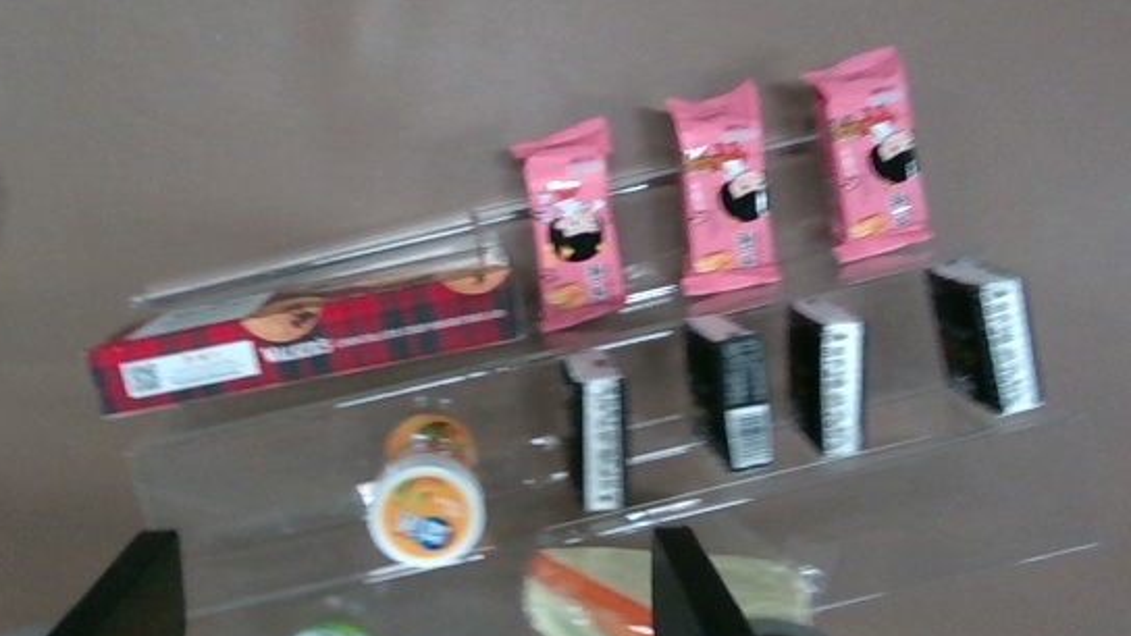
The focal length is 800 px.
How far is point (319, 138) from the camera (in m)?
0.53
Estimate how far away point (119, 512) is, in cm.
56.1
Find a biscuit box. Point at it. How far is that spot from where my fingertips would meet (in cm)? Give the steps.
Where the fingertips would meet: at (424, 536), depth ≈ 15.5 cm
Biscuit box: at (254, 341), depth ≈ 43.6 cm
Ahead = object depth - fingertip depth = 43.6 - 15.5 = 28.1 cm
Right of the fingertips ≈ -11.0 cm
Down from the fingertips ≈ -0.9 cm
Distance = sqrt(ahead^2 + right^2 + down^2) = sqrt(28.1^2 + (-11.0)^2 + (-0.9)^2) = 30.2 cm
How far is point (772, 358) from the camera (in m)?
0.48
